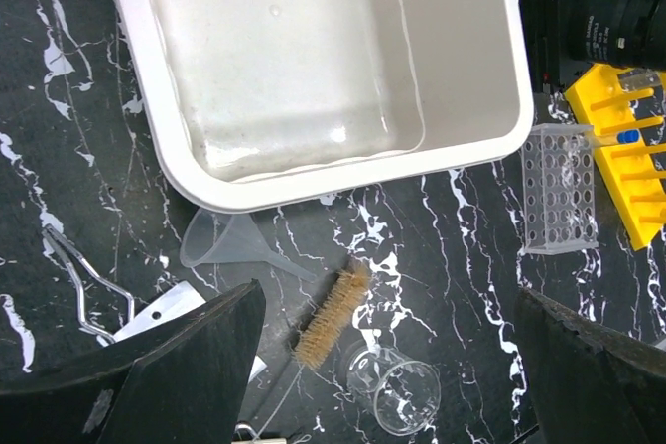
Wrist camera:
(1) How far off is the yellow peg rack at pixel (599, 101) from the hand's fingertips?
A. 896 mm
B. 222 mm
C. 446 mm
D. 1800 mm
Solution: C. 446 mm
(2) how far sideways is the white plastic tub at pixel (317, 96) from the tool tip
A. 59 mm to the left
B. 59 mm to the right
Solution: A. 59 mm to the left
(3) Compute the depth of the white plastic tub in camera coordinates.
A. 351 mm
B. 725 mm
Solution: A. 351 mm
